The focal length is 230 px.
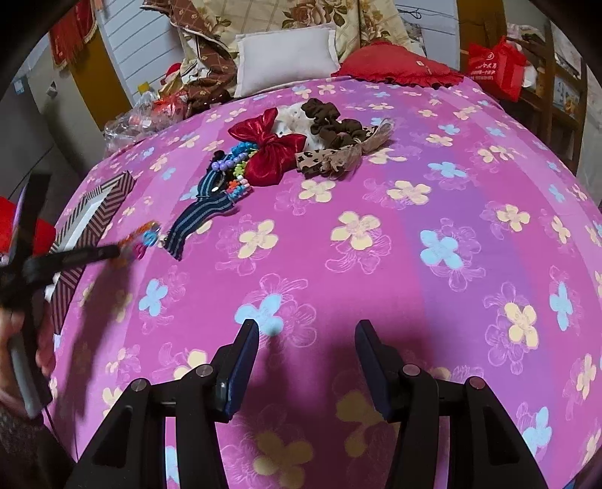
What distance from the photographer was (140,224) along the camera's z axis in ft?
0.862

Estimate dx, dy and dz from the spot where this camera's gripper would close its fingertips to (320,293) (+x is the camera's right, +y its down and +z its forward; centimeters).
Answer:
(1.1, -1.9, 2.9)

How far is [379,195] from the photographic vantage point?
201 millimetres

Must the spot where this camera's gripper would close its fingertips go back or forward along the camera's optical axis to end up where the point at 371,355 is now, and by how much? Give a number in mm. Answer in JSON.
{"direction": "back", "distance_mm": 41}

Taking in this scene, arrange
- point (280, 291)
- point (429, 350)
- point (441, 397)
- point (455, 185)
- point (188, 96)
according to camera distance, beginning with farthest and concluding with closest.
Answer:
1. point (188, 96)
2. point (455, 185)
3. point (280, 291)
4. point (429, 350)
5. point (441, 397)

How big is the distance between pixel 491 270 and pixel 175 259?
282 millimetres

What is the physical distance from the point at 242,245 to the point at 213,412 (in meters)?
0.152

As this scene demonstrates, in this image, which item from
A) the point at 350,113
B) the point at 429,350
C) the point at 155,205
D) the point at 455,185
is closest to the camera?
the point at 429,350

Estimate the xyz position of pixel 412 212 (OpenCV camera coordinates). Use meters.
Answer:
(0.095, -0.047, 0.182)

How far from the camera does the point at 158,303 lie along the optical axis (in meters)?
0.180

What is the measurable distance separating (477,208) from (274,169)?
213 millimetres

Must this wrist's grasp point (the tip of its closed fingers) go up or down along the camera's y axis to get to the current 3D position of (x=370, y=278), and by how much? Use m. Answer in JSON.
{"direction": "up", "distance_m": 0.029}

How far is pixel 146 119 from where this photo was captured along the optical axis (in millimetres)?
682

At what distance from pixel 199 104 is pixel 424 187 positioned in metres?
0.920

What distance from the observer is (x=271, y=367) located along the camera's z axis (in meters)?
0.135

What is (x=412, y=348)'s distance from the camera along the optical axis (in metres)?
0.124

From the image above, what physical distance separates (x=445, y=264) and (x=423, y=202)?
0.068 metres

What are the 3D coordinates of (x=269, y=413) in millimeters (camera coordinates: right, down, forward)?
(-20, 88, 118)

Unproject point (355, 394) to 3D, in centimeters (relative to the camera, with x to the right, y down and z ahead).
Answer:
(3.0, 7.3, 11.6)

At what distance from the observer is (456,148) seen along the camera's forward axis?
9.10 inches

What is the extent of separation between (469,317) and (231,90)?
1005 millimetres

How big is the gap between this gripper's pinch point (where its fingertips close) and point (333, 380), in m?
0.035

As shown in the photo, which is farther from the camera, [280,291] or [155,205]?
[155,205]

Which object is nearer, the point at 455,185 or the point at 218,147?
the point at 455,185

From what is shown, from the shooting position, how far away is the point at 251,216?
216mm

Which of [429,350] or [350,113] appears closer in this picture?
[429,350]

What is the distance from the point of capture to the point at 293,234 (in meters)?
0.192
